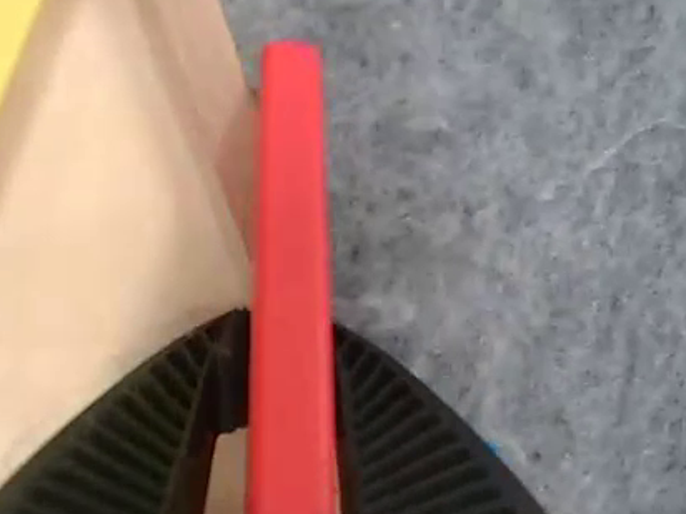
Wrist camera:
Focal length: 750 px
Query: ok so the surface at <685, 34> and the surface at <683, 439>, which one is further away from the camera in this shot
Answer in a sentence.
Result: Comparing how far the surface at <685, 34> and the surface at <683, 439> are from the camera, the farther is the surface at <683, 439>.
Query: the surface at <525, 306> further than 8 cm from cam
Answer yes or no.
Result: Yes.
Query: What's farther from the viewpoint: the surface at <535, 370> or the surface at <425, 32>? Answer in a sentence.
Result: Of the surface at <535, 370> and the surface at <425, 32>, the one with the larger depth is the surface at <535, 370>.
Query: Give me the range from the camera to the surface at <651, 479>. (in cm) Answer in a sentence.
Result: Relative to the camera, the surface at <651, 479> sits at a depth of 21 cm.
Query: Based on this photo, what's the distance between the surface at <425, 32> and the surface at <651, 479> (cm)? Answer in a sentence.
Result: A straight line from the surface at <425, 32> to the surface at <651, 479> would be 14 cm long.
